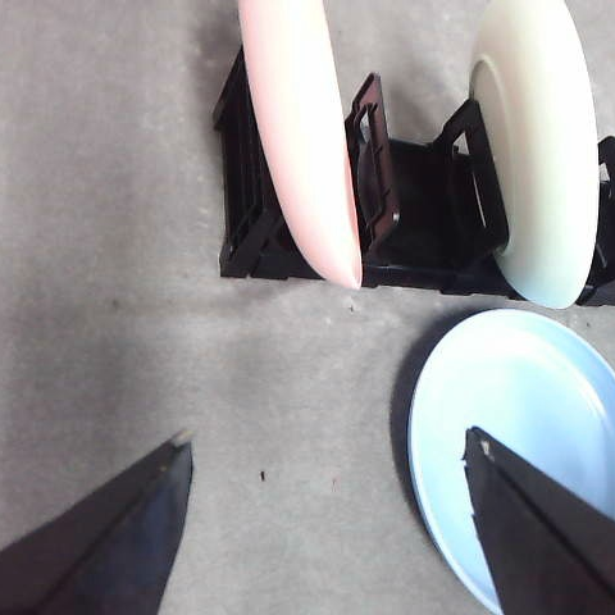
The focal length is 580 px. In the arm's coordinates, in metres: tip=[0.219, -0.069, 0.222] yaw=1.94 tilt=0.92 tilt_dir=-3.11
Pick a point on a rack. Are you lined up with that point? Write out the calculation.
Rack: at (423, 218)
Where the gripper would land if it went straight down: (167, 548)
Offset right in the picture ~ 0.148 m
Offset up in the picture ~ 0.225 m
Picture right, in the arm's axes = (cos(yaw), sin(yaw)) = (cos(1.94), sin(1.94)) = (-0.361, 0.933)
Picture up, in the arm's axes = (-sin(yaw), cos(yaw)) = (-0.933, -0.361)
Move = offset right * picture right + offset up * picture up = 0.148 * (-0.361, 0.933) + 0.225 * (-0.933, -0.361) = (-0.263, 0.057) m
Target = tip + move = (0.219, -0.069) + (-0.263, 0.057) = (-0.044, -0.012) m
Length of the move = sqrt((-0.263)**2 + 0.057**2) = 0.269 m
Lined up (within 0.02 m)? 0.269 >= 0.02, so no
